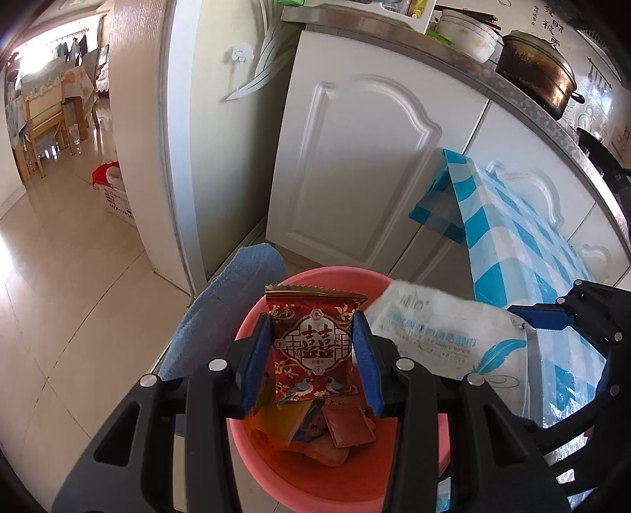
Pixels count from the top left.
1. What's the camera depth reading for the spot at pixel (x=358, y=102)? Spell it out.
Forty-two centimetres
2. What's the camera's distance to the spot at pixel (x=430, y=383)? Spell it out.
Six centimetres
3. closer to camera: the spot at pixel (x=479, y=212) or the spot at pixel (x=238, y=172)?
The spot at pixel (x=479, y=212)
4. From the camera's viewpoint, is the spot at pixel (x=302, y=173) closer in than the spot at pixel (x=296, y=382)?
No
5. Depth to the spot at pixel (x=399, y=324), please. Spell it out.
Sixteen centimetres
